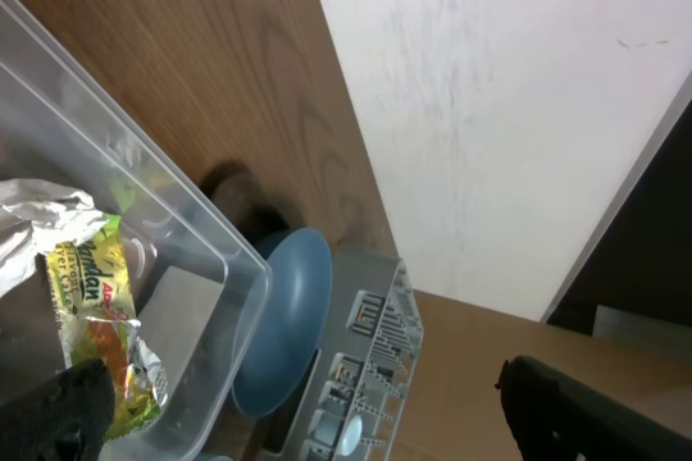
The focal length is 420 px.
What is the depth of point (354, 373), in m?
0.57
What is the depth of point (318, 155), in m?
0.54
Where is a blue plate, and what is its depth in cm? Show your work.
Location: (296, 251)
Edge pixels: (269, 413), (300, 230)
Size in pixels = sqrt((300 - 269)^2 + (413 - 230)^2) = 186 px
Real size: about 19.7 cm
Distance from the camera = focal length * real size / size in pixels = 420 * 19.7 / 186 = 44.5 cm
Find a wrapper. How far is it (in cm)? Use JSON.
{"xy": [89, 277], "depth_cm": 23.9}
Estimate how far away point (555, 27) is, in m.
0.39
